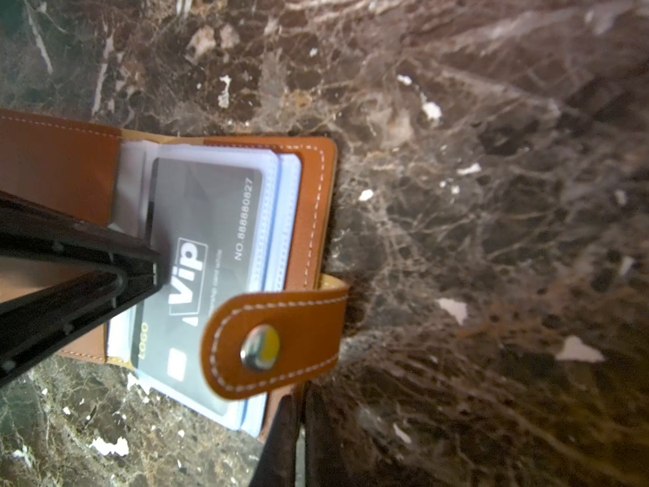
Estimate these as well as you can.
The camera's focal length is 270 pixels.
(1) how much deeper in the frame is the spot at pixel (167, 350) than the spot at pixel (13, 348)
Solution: I'd say 0.035 metres.
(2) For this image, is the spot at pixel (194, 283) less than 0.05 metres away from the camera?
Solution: no
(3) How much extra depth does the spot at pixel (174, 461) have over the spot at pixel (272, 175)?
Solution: 0.027 metres.
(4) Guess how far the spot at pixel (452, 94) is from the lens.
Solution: Roughly 0.084 metres from the viewpoint.
